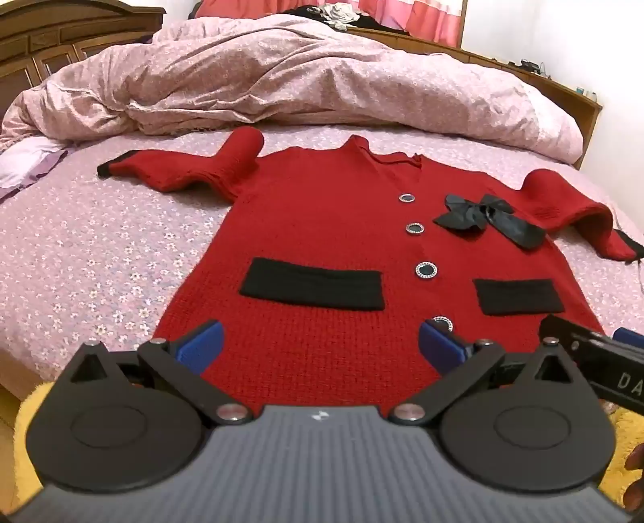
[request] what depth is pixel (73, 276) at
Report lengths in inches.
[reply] 9.9
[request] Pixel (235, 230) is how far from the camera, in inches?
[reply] 12.4
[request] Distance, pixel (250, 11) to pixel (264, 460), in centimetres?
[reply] 279.0
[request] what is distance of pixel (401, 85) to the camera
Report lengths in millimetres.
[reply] 594
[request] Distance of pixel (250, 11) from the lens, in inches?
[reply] 72.6
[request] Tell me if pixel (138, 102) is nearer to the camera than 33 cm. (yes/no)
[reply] no
